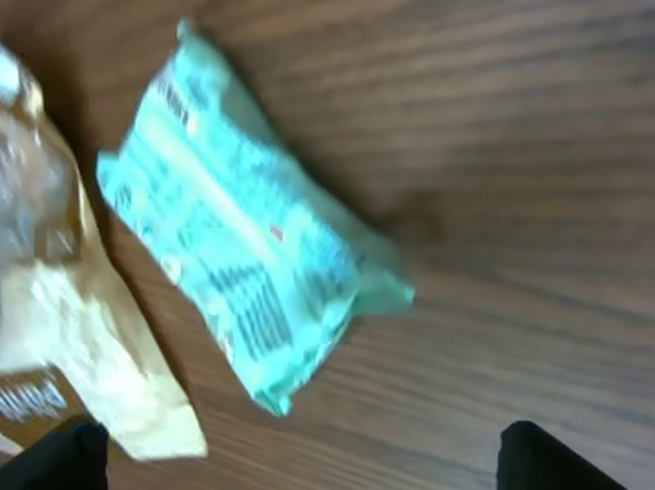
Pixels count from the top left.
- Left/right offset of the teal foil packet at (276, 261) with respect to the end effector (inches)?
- Left 0.5 inches
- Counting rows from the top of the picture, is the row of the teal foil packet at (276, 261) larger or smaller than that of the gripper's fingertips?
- Smaller
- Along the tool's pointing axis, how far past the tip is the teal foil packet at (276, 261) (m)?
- Roughly 0.097 metres
